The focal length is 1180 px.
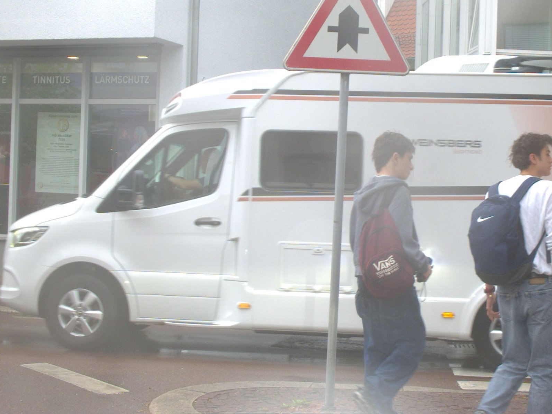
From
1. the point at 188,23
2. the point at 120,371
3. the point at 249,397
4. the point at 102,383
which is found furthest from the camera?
the point at 188,23

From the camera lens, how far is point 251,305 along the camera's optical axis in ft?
35.1

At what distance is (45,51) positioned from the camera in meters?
16.8

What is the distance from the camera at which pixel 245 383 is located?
9.90 m

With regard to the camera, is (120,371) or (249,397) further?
(120,371)

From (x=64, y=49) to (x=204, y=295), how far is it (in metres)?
7.26

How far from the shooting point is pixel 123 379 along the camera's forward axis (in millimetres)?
10690

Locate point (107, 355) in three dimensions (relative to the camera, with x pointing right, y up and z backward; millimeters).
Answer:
(-1538, -1346, -10763)

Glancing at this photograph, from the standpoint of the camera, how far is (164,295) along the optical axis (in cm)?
1075

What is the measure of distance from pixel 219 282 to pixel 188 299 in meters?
0.32

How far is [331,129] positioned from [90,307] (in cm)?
272

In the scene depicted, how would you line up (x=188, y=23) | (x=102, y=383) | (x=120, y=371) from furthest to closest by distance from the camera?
(x=188, y=23) → (x=120, y=371) → (x=102, y=383)

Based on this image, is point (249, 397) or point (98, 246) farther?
point (98, 246)

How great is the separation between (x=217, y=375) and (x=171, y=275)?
1007 mm

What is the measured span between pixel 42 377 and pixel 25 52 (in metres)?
8.53

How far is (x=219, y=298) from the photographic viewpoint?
10727 millimetres

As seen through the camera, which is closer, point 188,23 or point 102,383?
point 102,383

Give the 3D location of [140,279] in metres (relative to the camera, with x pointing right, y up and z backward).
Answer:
(-1.25, -0.66, -10.88)

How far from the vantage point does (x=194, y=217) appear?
10773 millimetres

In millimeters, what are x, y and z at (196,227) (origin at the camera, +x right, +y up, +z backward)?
(-727, -185, -10743)

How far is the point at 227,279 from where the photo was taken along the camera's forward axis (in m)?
10.7

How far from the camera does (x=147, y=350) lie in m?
10.8

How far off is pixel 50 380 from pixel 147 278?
1.90 meters
